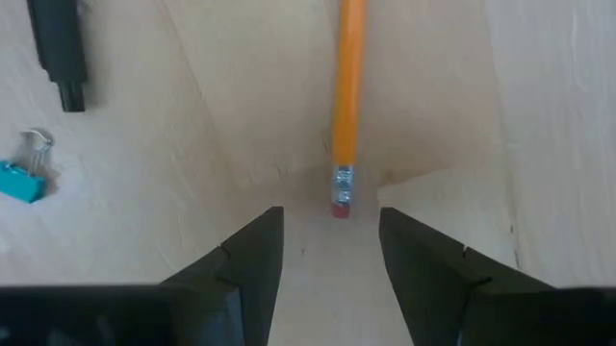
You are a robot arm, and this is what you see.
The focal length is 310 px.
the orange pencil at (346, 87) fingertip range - 5 centimetres
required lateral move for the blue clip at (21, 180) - Left
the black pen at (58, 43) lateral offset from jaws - 8 centimetres to the left
